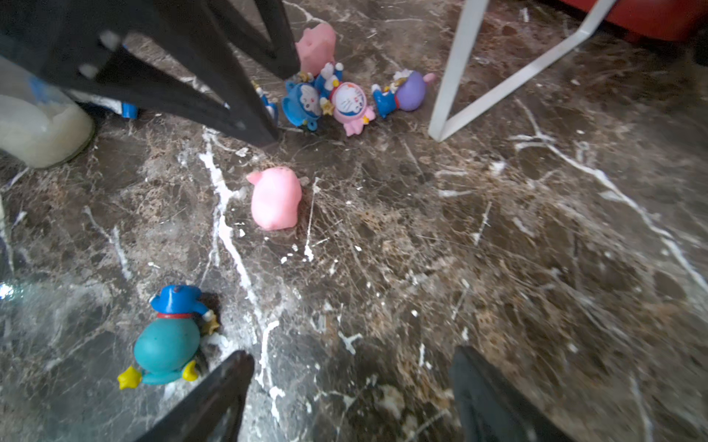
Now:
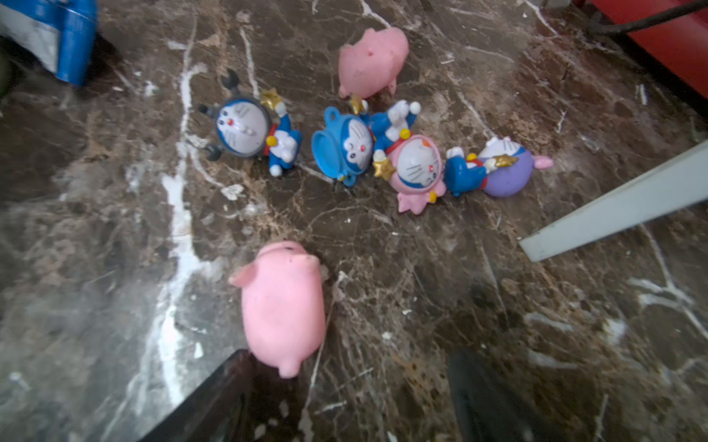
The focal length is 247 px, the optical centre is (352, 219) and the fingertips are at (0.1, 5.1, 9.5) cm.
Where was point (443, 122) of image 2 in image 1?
[373, 76]
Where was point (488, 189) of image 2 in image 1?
[401, 106]
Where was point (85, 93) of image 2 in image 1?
[140, 122]
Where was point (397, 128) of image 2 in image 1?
[330, 81]
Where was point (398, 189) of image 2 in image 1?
[341, 121]
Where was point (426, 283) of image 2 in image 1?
[370, 171]
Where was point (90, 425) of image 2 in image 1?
[194, 275]
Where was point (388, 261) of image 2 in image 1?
[344, 165]
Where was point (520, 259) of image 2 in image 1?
[431, 144]
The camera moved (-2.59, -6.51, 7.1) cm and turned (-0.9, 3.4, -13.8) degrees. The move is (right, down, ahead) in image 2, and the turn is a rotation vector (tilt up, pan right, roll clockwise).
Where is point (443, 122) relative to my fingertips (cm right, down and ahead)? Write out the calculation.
Same point in image 1: (373, 76)
Lens distortion: small, but non-square pixels can throw off triangulation
Depth ≈ 16.9 cm
Right of the camera ≈ 6.2 cm
Down from the camera ≈ -6.1 cm
From the fingertips = (right, down, depth) - fingertips = (6.2, -6.1, 16.9) - (0.1, 5.1, 9.5) = (6.1, -11.2, 7.4) cm
If I closed now, would that point be between the fingertips? no
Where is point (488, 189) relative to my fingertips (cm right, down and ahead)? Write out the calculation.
Same point in image 1: (401, 106)
Lens distortion: small
Without the rotation = (401, 106) rotated by (0.9, -3.4, 13.8) degrees = (412, 116)
Shift in x = 412 - 488 = -76 px
Pixels from centre = 412 - 352 = 60 px
Depth = (focal length × move right - pixels from centre × move ahead) / shift = (247 × (-2.59) - 60 × 7.1) / (-76) = (-639.73 - 426) / (-76) = -1065.73 / (-76) = 14.0 cm
Right of the camera = (x - centre x) × depth / focal length = (488 - 352) × 14.0 / 247 = 7.7 cm
Down from the camera = (y - centre y) × depth / focal length = (189 - 219) × 14.0 / 247 = -1.7 cm
From the fingertips = (right, down, depth) - fingertips = (7.7, -1.7, 14.0) - (0.1, 5.1, 9.5) = (7.6, -6.8, 4.5) cm
If I closed now, would that point be between the fingertips? no
